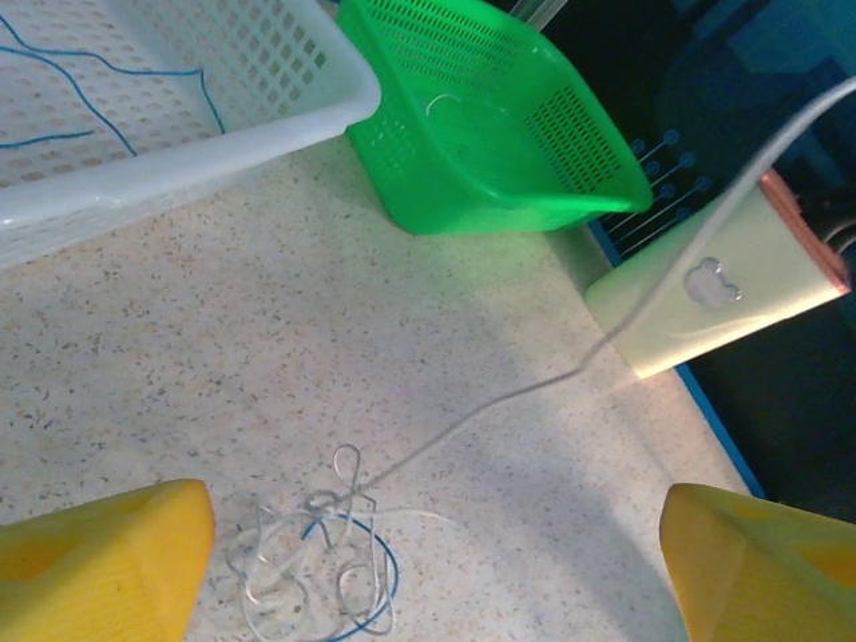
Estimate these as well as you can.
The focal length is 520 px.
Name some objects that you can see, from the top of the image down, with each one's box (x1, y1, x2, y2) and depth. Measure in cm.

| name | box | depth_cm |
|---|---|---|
| white plastic basket | [0, 0, 380, 268] | 33.5 |
| green plastic basket | [338, 0, 653, 234] | 61.8 |
| tangled white string | [227, 76, 856, 642] | 26.3 |

